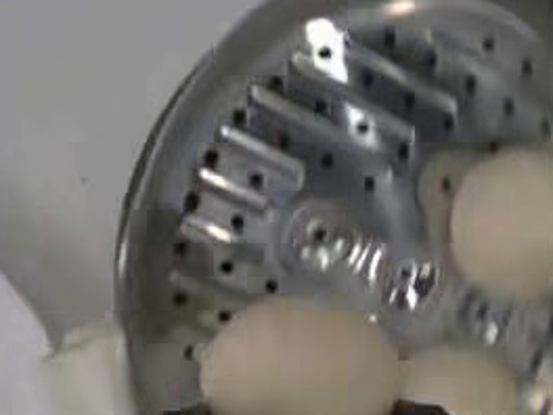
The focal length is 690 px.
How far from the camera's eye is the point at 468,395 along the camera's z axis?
0.330m

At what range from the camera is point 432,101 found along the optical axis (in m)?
0.360

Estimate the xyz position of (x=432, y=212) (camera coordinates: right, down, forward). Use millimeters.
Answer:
(82, 3, 364)

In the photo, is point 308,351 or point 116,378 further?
point 116,378

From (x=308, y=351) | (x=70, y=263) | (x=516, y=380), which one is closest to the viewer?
(x=308, y=351)

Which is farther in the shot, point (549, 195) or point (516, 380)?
point (516, 380)

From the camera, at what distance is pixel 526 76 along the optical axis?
1.214 ft

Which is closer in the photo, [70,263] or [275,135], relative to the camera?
[275,135]

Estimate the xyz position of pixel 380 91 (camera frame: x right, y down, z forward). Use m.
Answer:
(0.052, -0.058, 0.354)

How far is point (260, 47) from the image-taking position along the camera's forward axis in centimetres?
32.7

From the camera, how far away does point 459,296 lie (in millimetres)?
370

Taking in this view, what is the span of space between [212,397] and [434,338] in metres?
0.177

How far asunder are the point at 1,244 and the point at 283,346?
29.7 cm

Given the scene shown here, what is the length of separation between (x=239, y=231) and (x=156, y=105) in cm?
16.9

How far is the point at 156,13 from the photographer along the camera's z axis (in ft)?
1.559

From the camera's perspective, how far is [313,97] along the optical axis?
1.138 feet

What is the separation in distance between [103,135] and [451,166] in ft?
0.774

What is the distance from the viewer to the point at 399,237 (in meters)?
0.361

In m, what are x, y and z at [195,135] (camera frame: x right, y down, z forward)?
(-0.038, -0.033, 0.331)

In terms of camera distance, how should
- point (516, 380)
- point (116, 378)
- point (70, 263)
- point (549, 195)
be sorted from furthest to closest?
1. point (70, 263)
2. point (516, 380)
3. point (549, 195)
4. point (116, 378)

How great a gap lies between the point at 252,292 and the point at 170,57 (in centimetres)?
20.3

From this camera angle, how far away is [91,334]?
29.0 cm

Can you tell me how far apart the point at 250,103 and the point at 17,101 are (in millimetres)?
198
